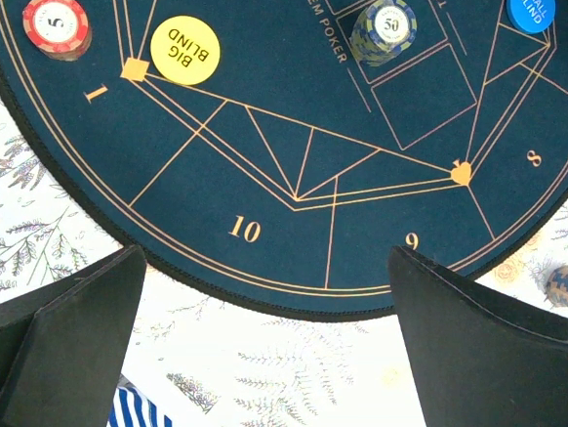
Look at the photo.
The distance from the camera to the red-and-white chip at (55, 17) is 280mm.
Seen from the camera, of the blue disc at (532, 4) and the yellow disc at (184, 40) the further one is the blue disc.
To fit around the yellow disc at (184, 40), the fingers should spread 51mm.
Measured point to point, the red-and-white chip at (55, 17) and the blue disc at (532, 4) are 403mm apart.
